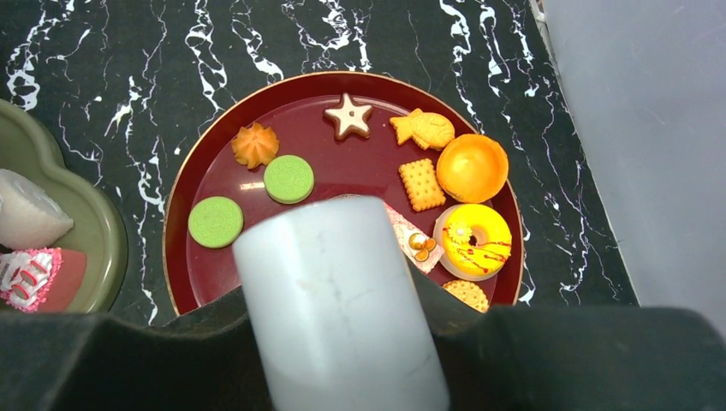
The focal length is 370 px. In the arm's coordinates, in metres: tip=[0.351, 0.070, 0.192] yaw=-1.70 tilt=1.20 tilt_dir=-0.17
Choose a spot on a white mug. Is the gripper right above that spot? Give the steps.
White mug: at (348, 355)
Spot straight below the gripper: (344, 253)
Gap right in the image ≈ -0.004 m
Gap up in the image ≈ -0.035 m
Image right, in the arm's axes = (cos(yaw), sin(yaw)) = (cos(-1.70), sin(-1.70)) = (-0.129, -0.992)
Image up, in the arm's axes = (-sin(yaw), cos(yaw)) = (0.992, -0.129)
Move = gap right * image right + gap up * image up = -0.004 * (-0.129, -0.992) + (-0.035) * (0.992, -0.129) = (-0.034, 0.008) m
Goal = tip + move = (0.351, 0.070) + (-0.034, 0.008) = (0.317, 0.078) m
Distance to move = sqrt((-0.034)^2 + 0.008^2) = 0.035 m
Lined up (within 0.02 m)? 0.035 >= 0.02, so no
